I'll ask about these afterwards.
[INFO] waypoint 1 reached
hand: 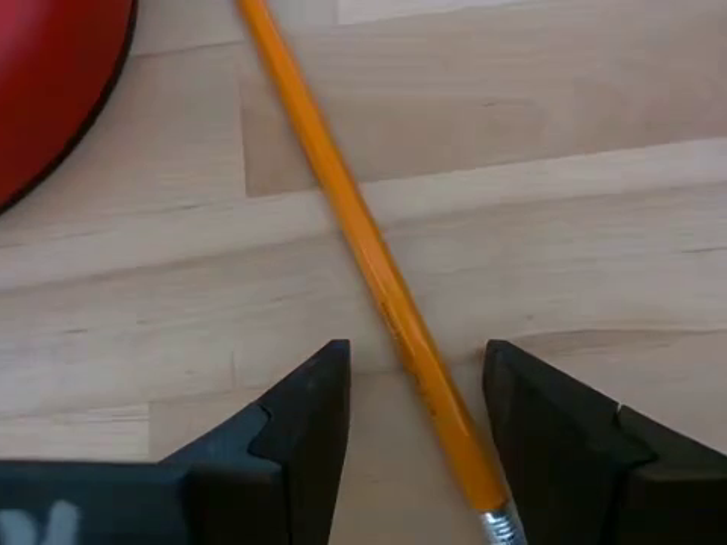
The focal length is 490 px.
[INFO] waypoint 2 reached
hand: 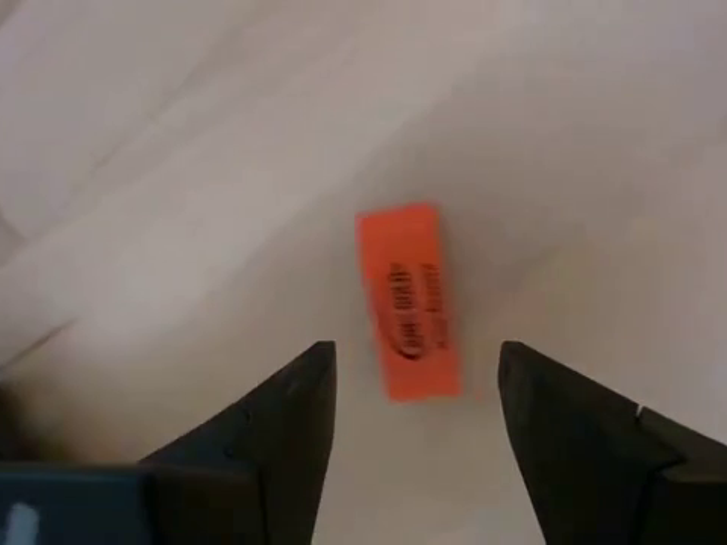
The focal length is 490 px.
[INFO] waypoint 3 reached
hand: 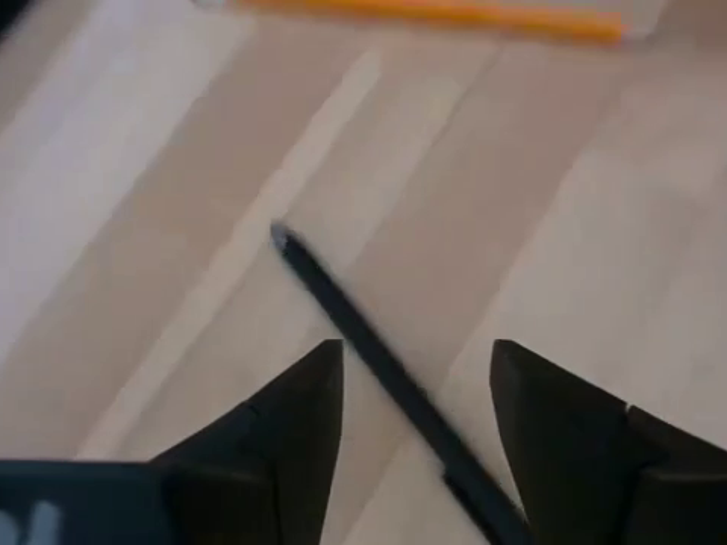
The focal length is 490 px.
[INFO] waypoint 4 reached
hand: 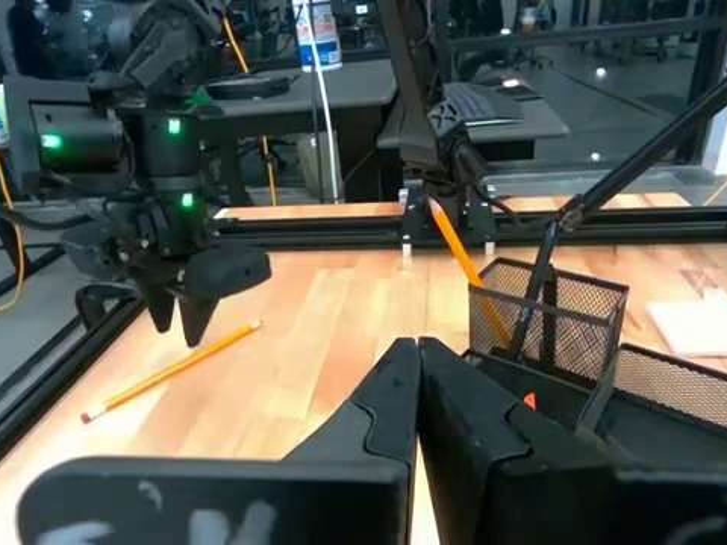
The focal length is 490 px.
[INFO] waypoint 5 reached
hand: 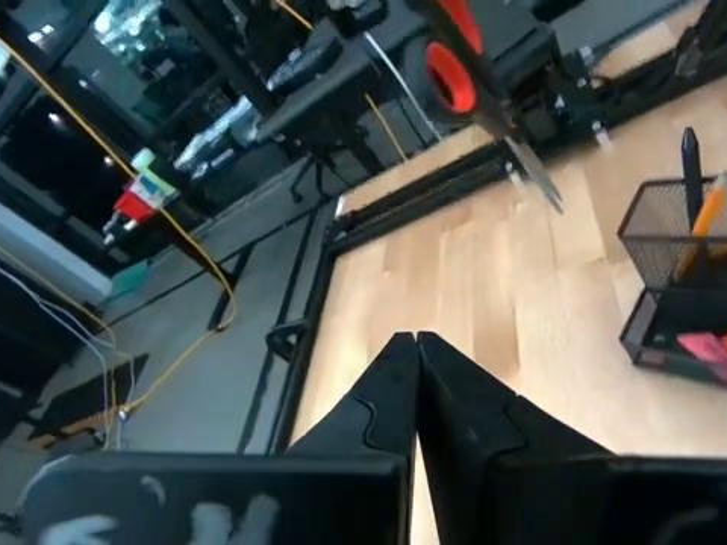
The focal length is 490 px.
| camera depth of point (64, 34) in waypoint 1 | 11 centimeters. |
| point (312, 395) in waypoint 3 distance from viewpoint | 8 centimeters. |
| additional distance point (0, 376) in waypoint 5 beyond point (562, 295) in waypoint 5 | 384 centimeters. |
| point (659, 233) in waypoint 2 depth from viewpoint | 12 centimeters. |
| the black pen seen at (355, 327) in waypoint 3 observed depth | 17 centimeters. |
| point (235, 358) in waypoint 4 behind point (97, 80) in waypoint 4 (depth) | 14 centimeters. |
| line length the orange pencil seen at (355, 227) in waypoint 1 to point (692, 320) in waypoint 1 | 8 centimeters. |
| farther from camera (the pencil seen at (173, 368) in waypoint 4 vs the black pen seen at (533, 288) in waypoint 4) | The pencil. |
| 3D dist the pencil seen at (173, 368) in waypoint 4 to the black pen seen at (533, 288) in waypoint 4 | 34 centimeters. |
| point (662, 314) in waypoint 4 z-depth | 49 centimeters. |
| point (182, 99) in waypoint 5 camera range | 386 centimeters. |
